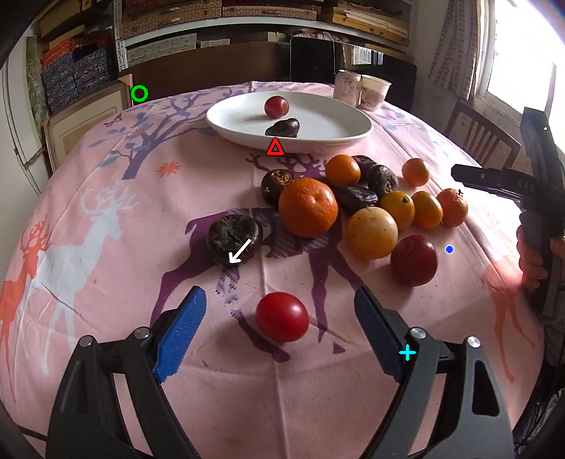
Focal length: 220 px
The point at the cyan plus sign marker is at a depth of 61 millimetres.
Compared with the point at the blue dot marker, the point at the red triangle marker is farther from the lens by 54 millimetres.
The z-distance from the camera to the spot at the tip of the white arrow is 146 millimetres.
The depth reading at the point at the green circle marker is 793 millimetres.
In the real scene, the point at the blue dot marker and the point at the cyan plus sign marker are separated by 170 millimetres, point to point.
